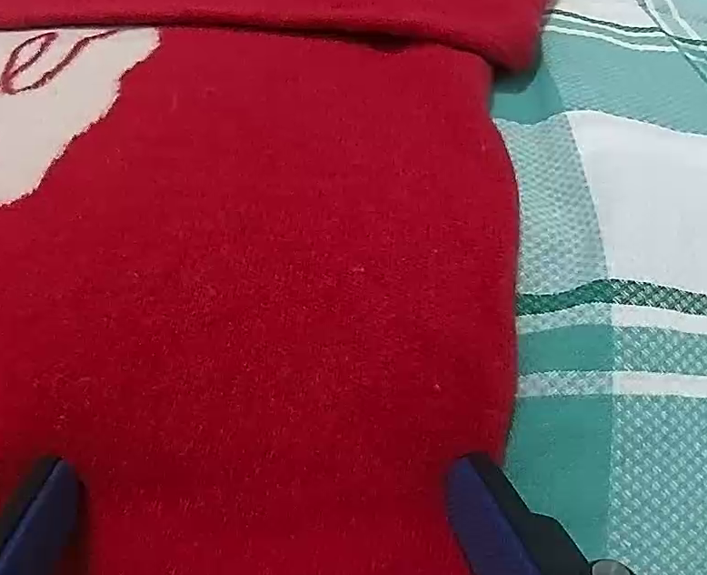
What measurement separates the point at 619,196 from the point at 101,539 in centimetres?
15.2

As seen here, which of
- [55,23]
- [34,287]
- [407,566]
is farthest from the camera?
[55,23]

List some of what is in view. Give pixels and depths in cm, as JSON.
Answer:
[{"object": "red sweater", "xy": [105, 270], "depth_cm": 12.4}, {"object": "checked bedspread", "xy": [705, 234], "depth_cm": 13.6}]

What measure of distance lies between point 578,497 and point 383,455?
1.59 inches

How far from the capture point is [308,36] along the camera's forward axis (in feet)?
0.641

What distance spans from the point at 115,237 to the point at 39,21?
0.548 feet

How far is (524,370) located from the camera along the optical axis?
4.60 inches

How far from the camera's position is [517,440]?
10.9 cm

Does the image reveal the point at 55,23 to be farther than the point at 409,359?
Yes

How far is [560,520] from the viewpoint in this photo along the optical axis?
0.320ft

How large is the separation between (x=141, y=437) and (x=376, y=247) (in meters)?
0.066

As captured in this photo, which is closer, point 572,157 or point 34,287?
point 34,287

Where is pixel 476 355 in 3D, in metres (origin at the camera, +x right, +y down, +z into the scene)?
(0.026, 0.014, 0.114)

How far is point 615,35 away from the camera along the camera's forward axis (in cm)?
21.6

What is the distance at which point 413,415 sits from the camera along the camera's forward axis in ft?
0.349

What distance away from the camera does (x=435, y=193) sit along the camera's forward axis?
0.462ft

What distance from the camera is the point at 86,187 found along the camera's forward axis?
0.141 meters

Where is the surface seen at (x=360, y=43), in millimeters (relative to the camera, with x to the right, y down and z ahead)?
(5, -89, 194)
